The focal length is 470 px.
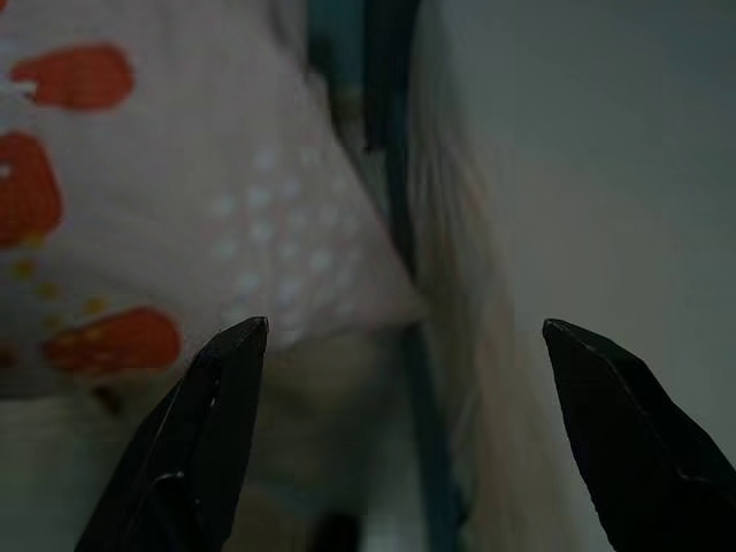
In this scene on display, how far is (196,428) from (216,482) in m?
0.012

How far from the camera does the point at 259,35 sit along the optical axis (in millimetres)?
279

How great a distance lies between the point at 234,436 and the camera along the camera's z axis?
8.7cm

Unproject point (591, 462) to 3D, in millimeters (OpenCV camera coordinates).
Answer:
(44, 38, 92)

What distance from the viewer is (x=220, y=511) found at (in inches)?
3.10

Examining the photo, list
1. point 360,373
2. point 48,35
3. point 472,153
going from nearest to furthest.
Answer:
point 48,35
point 472,153
point 360,373

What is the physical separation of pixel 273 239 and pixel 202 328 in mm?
86

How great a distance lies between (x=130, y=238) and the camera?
28.8cm

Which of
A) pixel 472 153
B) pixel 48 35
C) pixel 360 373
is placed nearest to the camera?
pixel 48 35

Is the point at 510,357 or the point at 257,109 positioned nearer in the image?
the point at 257,109

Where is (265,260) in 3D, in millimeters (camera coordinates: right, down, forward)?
(-71, -7, 320)

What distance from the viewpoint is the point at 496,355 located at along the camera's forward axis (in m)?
0.344

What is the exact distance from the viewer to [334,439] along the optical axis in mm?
761

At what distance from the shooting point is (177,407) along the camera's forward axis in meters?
0.078

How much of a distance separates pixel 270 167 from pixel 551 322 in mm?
226

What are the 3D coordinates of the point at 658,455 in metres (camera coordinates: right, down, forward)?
(0.045, 0.029, 0.072)

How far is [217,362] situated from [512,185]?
0.298 metres

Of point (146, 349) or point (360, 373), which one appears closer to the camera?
point (146, 349)

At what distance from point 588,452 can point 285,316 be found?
0.300 m

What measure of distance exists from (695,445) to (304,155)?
0.885 ft

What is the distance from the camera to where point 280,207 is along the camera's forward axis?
30.8 cm

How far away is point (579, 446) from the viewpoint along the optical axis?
9.7 centimetres

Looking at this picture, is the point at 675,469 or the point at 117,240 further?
the point at 117,240
